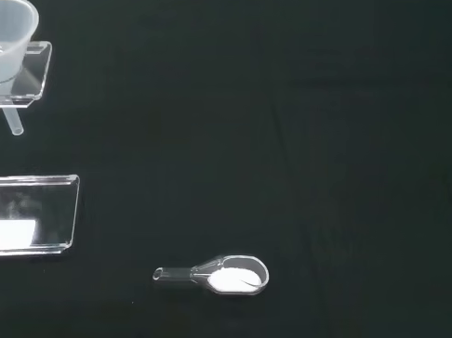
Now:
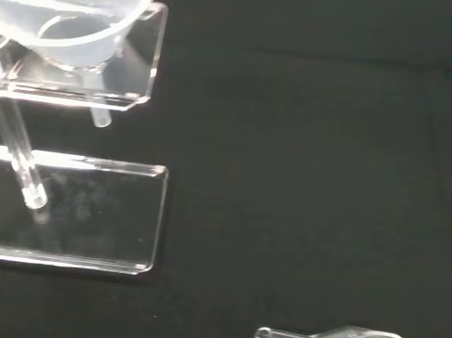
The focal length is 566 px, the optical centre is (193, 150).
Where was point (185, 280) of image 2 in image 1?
[98, 251]
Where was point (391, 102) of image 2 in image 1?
[247, 112]
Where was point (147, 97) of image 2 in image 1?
[41, 93]
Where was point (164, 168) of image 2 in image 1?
[76, 176]
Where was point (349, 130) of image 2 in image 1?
[217, 134]
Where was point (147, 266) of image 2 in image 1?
[67, 244]
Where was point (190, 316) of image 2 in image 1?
[103, 274]
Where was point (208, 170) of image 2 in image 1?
[111, 174]
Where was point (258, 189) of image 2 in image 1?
[150, 183]
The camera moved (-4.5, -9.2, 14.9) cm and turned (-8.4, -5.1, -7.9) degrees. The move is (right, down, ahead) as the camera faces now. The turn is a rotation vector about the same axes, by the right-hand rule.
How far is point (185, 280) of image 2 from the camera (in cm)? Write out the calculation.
Same point in image 1: (98, 251)
Lens distortion: small
Corrected for the turn = (98, 251) rotated by (8.4, 5.1, 7.9) degrees = (143, 156)
Parallax in y = 156 - 280 = -124 px
Pixels from centre = 156 - 150 = 6 px
Depth = (focal length * move down - pixels from centre * move ahead) / parallax = (566 * (-9.2) - 6 * 14.9) / (-124) = (-5207.2 - 89.4) / (-124) = -5296.6 / (-124) = 42.7 cm
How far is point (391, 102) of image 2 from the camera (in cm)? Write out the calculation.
Same point in image 1: (247, 112)
Lens distortion: small
Corrected for the turn = (247, 112) rotated by (8.4, 5.1, 7.9) degrees = (311, 38)
Parallax in x = 311 - 391 = -80 px
Pixels from centre = 311 - 193 = 118 px
Depth = (focal length * move right - pixels from centre * move ahead) / parallax = (566 * (-4.5) - 118 * 14.9) / (-80) = (-2547 - 1758.2) / (-80) = -4305.2 / (-80) = 53.8 cm
